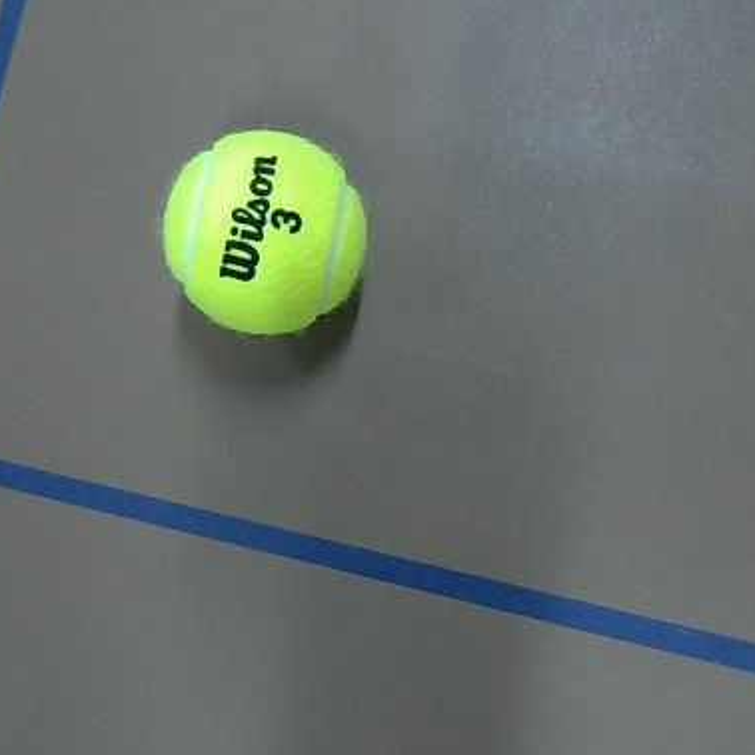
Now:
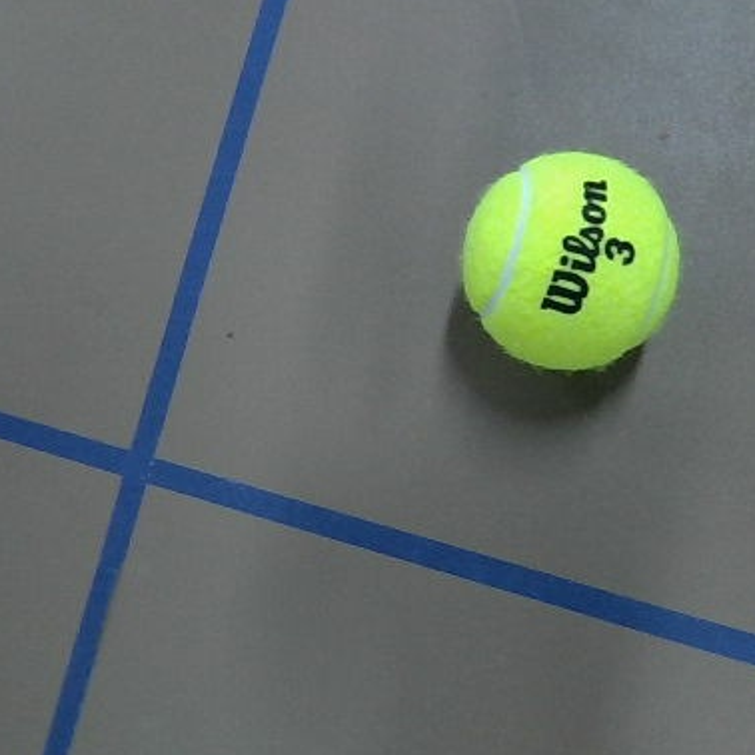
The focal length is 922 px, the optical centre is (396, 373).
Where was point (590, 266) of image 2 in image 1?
[258, 235]
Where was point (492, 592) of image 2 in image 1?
[225, 548]
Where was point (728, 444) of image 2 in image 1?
[435, 400]
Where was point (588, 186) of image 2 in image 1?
[258, 162]
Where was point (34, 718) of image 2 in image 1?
out of view
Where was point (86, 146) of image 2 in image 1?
out of view
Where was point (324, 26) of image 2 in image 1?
[61, 19]
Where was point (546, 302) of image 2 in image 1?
[223, 270]
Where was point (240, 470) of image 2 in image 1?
out of view
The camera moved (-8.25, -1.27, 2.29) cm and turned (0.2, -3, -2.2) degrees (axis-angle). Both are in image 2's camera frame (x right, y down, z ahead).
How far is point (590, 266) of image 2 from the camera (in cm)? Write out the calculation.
Same point in image 1: (258, 235)
Lens distortion: small
Without the rotation = (258, 235) rotated by (-0.2, 3, 2.2) degrees = (312, 235)
Shift in x = 312 - 590 = -278 px
Pixels from centre = 312 - 396 = -84 px
Depth = (focal length * move right - pixels from centre * move ahead) / shift = (922 * (-8.25) - (-84) * 2.29) / (-278) = (-7606.5 - (-192.36)) / (-278) = -7414.14 / (-278) = 26.7 cm
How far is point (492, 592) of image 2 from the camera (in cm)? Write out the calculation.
Same point in image 1: (225, 548)
Lens distortion: small
Without the rotation = (225, 548) rotated by (-0.2, 3, 2.2) degrees = (268, 544)
Shift in x = 268 - 492 = -224 px
Pixels from centre = 268 - 396 = -128 px
Depth = (focal length * move right - pixels from centre * move ahead) / shift = (922 * (-8.25) - (-128) * 2.29) / (-224) = (-7606.5 - (-293.12)) / (-224) = -7313.38 / (-224) = 32.6 cm
